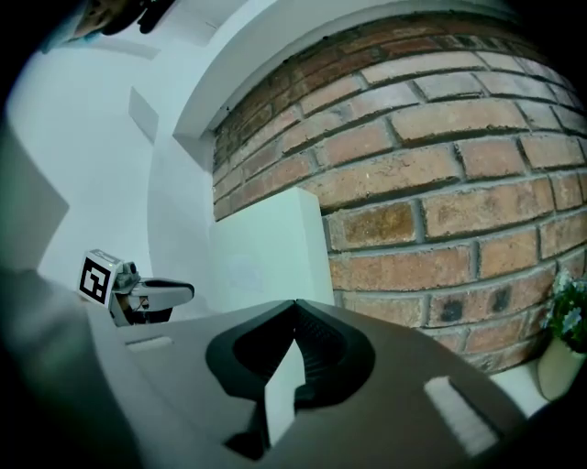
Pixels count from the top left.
Q: Find the real distance, not the image one, between pixel (202,293) and pixel (365,152). I need it in millimetres. No need to be exact.
A: Looks like 496 mm.
Q: For this image, determine the depth of pixel (202,293). I need it in millimetres. No need to be exact.
A: Maybe 339 mm.
Q: How far is it from pixel (352,223) over to pixel (269,119), in millimetres? No need to be exact.
A: Around 282 mm.
Q: Pixel (312,236) — depth, in millimetres? No need to be exact.
A: Roughly 160 mm.
Q: For my depth test, please say which of pixel (173,218) and pixel (352,223) is the farther object.
A: The farther one is pixel (173,218).
Q: What's the depth to pixel (417,241), in millimetres? No need to be exact.
A: That's 129 mm.
